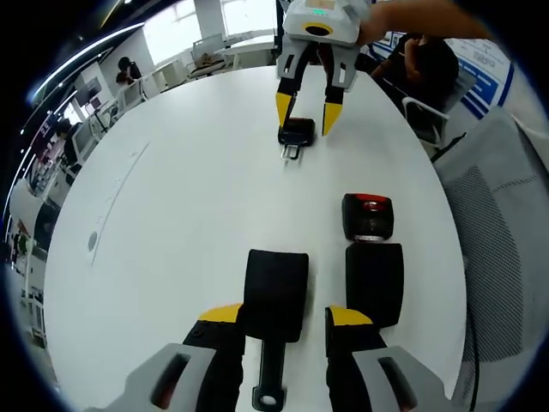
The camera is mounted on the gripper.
Point (170,212): more than 3.3in from the lens or not? Return a boolean.
True

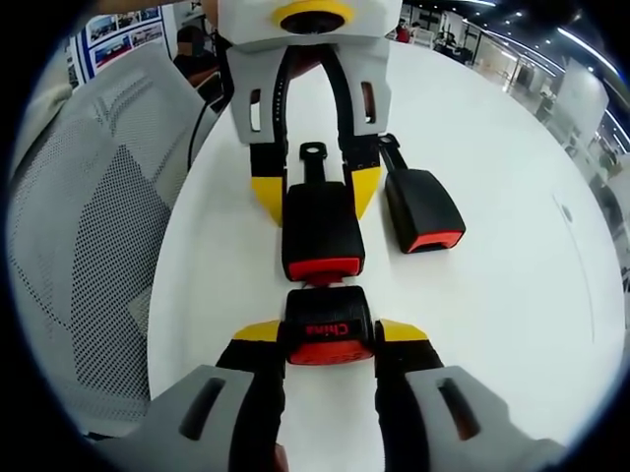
Point (231,246): more than 10in from the lens or not? Return a boolean.
False

